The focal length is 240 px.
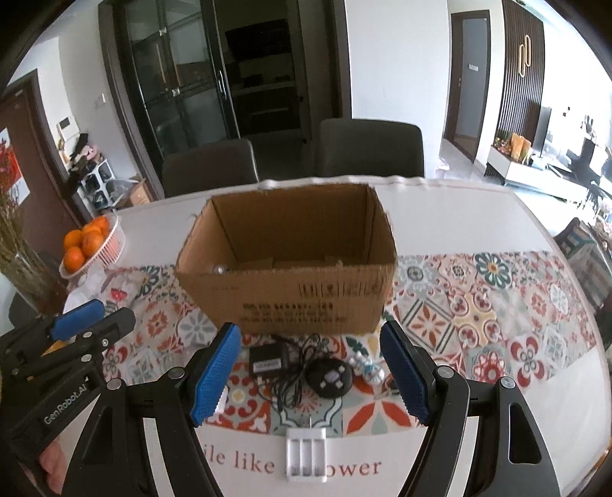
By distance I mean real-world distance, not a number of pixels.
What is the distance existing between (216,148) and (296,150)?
6.827 ft

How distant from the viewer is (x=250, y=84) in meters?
2.50

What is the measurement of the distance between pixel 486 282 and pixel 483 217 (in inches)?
8.65

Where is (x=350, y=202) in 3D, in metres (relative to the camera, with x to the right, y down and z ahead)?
(0.057, -0.085, 0.317)

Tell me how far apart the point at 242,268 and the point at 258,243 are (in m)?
0.06

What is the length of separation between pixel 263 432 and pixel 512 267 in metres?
0.54

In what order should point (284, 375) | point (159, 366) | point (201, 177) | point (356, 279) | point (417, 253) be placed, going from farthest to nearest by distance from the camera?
point (201, 177) > point (417, 253) > point (159, 366) > point (284, 375) > point (356, 279)

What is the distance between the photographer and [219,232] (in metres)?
0.35

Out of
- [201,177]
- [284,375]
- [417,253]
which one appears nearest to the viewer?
[284,375]

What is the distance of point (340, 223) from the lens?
34.8 centimetres

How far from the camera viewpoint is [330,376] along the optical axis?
259mm

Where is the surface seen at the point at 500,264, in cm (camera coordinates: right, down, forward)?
(39.3, 0.3, 36.6)

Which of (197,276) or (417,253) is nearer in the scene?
(197,276)

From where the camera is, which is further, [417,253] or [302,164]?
[302,164]

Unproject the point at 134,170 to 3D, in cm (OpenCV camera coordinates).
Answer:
(-136.7, -72.3, 135.8)

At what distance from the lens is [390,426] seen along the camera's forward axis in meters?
0.23

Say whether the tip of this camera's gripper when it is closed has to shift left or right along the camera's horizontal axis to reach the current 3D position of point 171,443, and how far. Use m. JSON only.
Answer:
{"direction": "left", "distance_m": 0.038}

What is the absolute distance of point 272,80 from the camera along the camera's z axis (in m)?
2.49

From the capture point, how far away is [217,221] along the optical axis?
335mm

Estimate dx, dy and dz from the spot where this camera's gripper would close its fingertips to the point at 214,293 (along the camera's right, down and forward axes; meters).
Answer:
(-0.106, -0.004, 0.114)

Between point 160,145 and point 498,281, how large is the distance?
202.2cm

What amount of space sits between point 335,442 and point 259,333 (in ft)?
0.61

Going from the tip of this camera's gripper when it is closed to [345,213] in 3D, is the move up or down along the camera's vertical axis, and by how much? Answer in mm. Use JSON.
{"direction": "up", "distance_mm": 109}

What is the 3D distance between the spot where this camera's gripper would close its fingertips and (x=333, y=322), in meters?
0.16

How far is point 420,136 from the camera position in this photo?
2.111 ft

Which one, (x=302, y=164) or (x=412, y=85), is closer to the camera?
(x=412, y=85)

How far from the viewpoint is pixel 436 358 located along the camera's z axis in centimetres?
27.8
